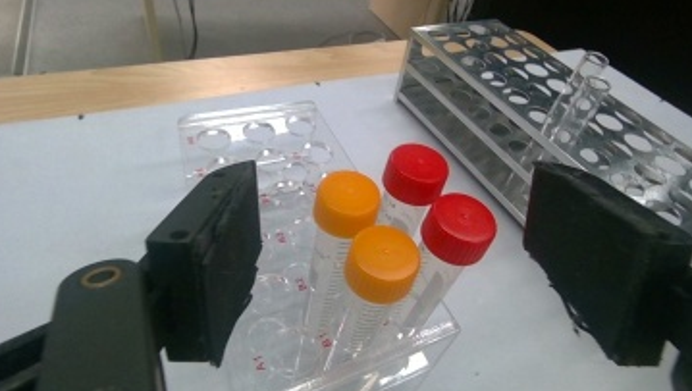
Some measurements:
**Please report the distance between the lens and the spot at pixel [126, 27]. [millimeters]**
1819 mm

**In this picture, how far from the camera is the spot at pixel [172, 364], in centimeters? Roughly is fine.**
20 cm

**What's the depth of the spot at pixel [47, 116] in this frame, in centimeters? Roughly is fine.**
34 cm

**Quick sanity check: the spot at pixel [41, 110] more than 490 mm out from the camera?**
no

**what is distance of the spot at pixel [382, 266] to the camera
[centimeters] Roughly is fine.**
12 cm

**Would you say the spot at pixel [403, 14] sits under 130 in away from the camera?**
yes

